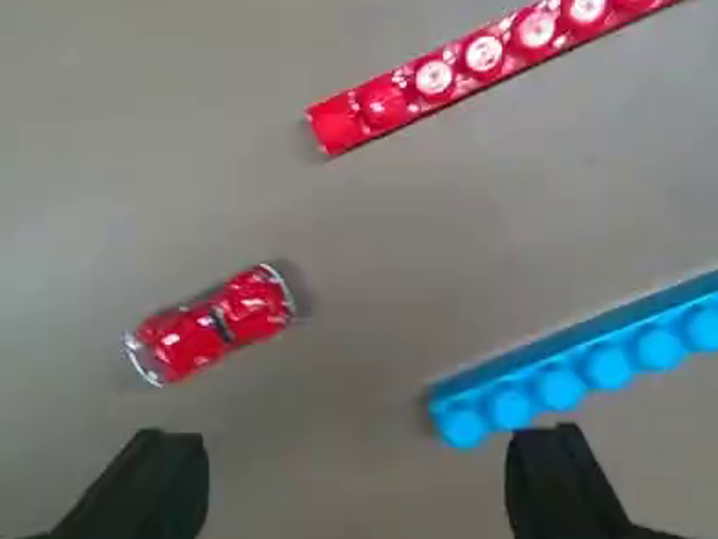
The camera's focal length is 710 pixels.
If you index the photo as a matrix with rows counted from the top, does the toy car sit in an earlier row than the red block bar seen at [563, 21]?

no

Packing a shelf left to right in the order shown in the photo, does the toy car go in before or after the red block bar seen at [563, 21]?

before

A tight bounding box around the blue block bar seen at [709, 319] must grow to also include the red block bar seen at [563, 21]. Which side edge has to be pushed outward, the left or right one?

left

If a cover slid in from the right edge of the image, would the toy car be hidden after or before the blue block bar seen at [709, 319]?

after

